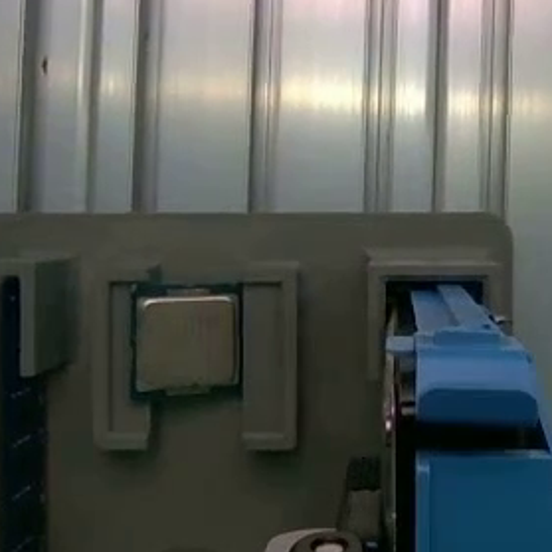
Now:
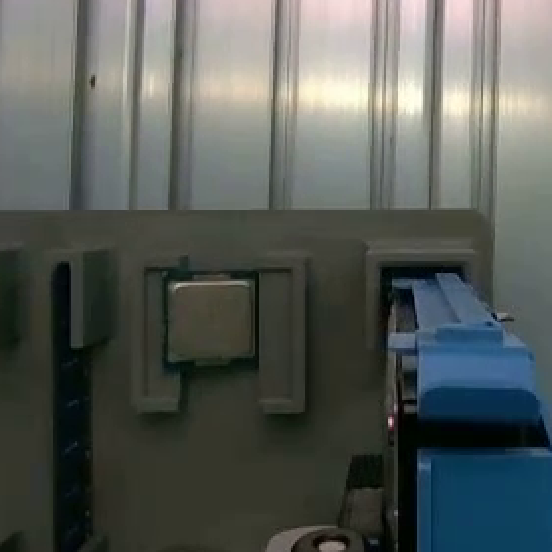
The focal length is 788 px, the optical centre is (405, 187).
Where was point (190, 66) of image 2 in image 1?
[157, 49]
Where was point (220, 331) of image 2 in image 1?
[198, 354]
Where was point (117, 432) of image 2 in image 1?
[74, 472]
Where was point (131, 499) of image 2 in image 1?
[90, 550]
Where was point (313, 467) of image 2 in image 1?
[302, 511]
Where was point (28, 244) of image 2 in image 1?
out of view
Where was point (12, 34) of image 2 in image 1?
out of view
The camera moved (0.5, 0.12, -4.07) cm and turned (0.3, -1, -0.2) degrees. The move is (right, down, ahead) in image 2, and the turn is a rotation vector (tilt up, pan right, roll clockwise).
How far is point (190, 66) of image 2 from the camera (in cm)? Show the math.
Same point in image 1: (157, 49)
Lens distortion: small
Without the rotation = (157, 49) rotated by (-0.3, 1, 0.2) degrees = (173, 53)
Parallax in x = 173 − 190 = -17 px
Pixels from centre = 173 − 405 = -232 px
Depth = (focal length × move right − pixels from centre × move ahead) ÷ parallax = (788 × 0.5 − (-232) × (-4.07)) ÷ (-17) = (394 − 944.24) ÷ (-17) = -550.24 ÷ (-17) = 32.4 cm
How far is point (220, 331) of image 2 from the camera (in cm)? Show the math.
Same point in image 1: (198, 354)
Lens distortion: small
Without the rotation = (198, 354) rotated by (-0.3, 1, 0.2) degrees = (212, 357)
Parallax in y = 357 − 331 = 26 px
Pixels from centre = 357 − 187 = 170 px
Depth = (focal length × move down − pixels from centre × move ahead) ÷ parallax = (788 × 0.12 − 170 × (-4.07)) ÷ 26 = (94.56 − (-691.9)) ÷ 26 = 786.46 ÷ 26 = 30.2 cm
